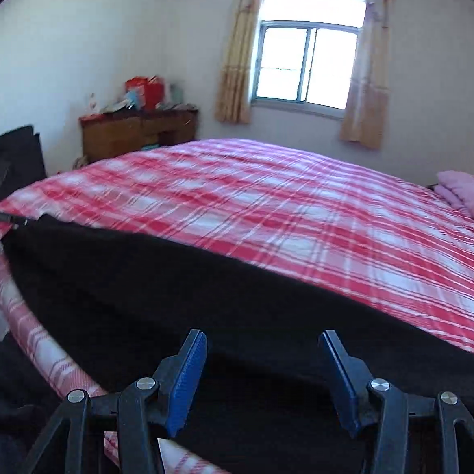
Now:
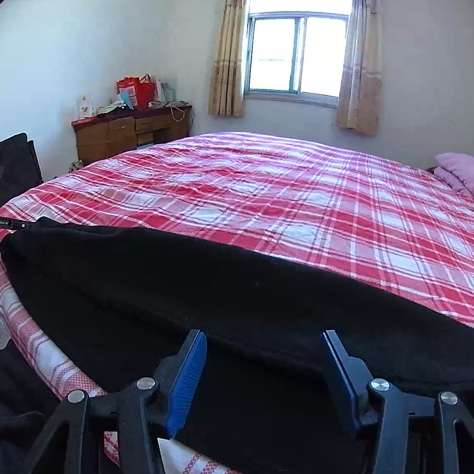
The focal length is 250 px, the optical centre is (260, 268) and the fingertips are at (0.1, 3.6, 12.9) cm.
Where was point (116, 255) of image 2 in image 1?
[118, 258]
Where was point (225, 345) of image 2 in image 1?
[221, 353]
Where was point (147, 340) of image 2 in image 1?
[146, 342]
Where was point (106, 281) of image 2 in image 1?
[107, 283]
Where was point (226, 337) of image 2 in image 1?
[223, 346]
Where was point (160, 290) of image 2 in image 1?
[160, 296]
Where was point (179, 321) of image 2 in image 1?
[176, 328]
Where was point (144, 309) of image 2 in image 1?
[144, 314]
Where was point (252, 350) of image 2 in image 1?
[248, 359]
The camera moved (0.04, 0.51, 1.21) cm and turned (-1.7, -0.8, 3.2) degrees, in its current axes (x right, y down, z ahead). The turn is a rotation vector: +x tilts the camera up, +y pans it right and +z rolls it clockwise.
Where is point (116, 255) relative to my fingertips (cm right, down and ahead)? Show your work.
Same point in image 1: (118, 258)
Lens distortion: too large to triangulate
Estimated depth ≈ 25.3 cm
Right of the camera ≈ -16.6 cm
Down from the camera ≈ -1.5 cm
From the fingertips = (right, down, depth) - fingertips = (-16.6, -1.5, 25.3) - (0.1, 3.6, 12.9) = (-16.7, -5.1, 12.4) cm
Between the fingers? no
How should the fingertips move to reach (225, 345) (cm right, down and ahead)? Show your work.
Same point in image 1: (221, 353)
Lens distortion: small
With the camera's turn undone = (221, 353) rotated by (1.7, 0.8, -3.2) degrees = (229, 347)
Parallax in x = 229 - 225 = 4 px, too small to triangulate
Estimated depth ≈ 18.3 cm
Right of the camera ≈ -2.7 cm
Down from the camera ≈ 5.9 cm
From the fingertips = (right, down, depth) - fingertips = (-2.7, 5.9, 18.3) - (0.1, 3.6, 12.9) = (-2.8, 2.3, 5.4) cm
Between the fingers? no
